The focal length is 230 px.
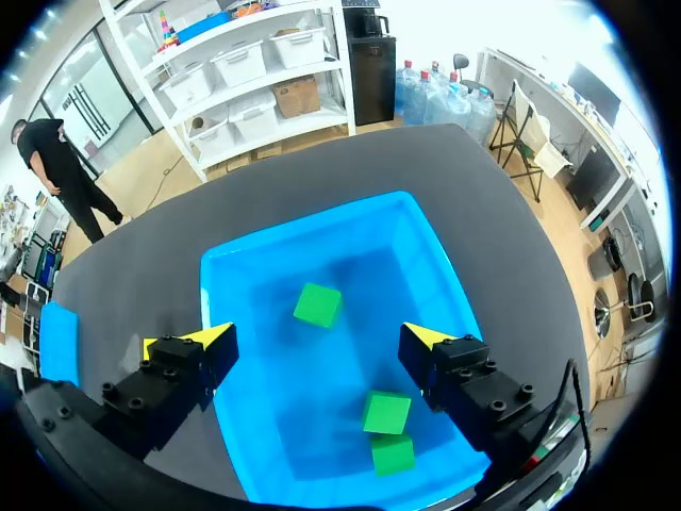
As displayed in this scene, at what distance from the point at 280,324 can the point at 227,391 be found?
0.271ft

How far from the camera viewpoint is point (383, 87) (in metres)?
1.197

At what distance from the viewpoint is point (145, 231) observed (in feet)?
0.946

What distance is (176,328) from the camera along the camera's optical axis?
8.17 inches

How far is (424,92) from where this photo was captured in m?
1.030

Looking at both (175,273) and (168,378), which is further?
(175,273)

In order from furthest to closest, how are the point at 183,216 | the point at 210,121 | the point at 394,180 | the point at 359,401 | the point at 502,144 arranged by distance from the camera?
the point at 502,144 > the point at 210,121 > the point at 183,216 > the point at 394,180 > the point at 359,401

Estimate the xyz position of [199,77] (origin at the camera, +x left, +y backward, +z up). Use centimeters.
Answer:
(69.7, -80.5, 93.7)

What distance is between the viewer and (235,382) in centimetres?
13.6

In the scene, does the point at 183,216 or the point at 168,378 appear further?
the point at 183,216

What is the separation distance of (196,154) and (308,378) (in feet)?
5.374

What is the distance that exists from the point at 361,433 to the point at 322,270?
15.5cm

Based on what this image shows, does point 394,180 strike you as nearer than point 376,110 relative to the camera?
Yes

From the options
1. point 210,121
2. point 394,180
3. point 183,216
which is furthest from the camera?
point 210,121

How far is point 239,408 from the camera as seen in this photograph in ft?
0.406

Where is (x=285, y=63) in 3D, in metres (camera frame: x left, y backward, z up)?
(0.225, -0.892, 1.001)

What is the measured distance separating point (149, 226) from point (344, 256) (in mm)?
330

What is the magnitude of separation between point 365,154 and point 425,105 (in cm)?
124.0

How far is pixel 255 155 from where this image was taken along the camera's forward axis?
4.598 feet

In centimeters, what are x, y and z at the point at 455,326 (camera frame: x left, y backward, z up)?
(-8.2, -12.1, -4.9)

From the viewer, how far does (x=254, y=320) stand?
197 millimetres

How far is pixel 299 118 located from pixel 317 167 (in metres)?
1.318

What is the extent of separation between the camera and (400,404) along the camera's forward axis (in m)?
0.122
